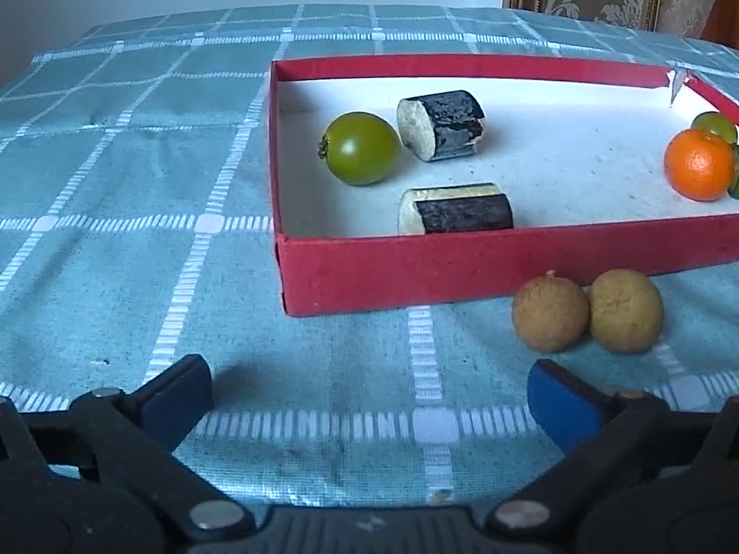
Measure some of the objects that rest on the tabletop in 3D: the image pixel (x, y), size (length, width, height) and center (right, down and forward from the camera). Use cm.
1. brown longan fruit: [550, 312], [2.5, 1.6, 2.2], [5.8, 1.5, 16.3] cm

